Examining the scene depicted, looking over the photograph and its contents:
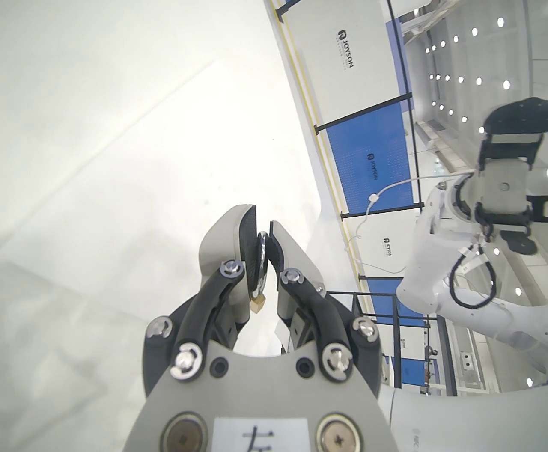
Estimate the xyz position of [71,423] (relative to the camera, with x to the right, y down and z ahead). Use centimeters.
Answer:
(-12.5, 12.5, 11.3)

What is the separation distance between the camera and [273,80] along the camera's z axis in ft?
1.33

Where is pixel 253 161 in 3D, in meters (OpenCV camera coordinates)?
(-0.020, -0.104, 0.318)

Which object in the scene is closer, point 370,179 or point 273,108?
point 273,108

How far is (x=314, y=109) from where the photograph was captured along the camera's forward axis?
290.3 cm

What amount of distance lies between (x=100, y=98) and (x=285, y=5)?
328.4 centimetres

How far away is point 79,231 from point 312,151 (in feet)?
10.49

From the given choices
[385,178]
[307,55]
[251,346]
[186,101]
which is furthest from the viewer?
[385,178]

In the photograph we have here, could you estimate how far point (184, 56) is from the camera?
0.21m

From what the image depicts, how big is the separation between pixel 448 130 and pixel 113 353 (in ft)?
28.31

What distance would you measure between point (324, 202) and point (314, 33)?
2.15 meters

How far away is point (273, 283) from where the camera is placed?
35.6 cm

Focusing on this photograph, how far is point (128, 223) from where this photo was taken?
15.8cm

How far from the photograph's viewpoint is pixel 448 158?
5.86 m

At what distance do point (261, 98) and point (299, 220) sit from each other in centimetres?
25.6

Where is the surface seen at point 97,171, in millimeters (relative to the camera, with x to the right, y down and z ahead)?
(-121, -41, 141)

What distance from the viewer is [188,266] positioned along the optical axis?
20.4cm

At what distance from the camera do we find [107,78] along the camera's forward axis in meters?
0.15

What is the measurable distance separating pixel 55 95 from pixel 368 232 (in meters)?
4.30

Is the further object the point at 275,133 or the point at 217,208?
the point at 275,133

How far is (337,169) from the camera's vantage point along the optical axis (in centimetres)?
328.3

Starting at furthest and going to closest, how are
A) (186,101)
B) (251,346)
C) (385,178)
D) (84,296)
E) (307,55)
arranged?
1. (385,178)
2. (307,55)
3. (251,346)
4. (186,101)
5. (84,296)

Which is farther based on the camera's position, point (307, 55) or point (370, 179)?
point (370, 179)
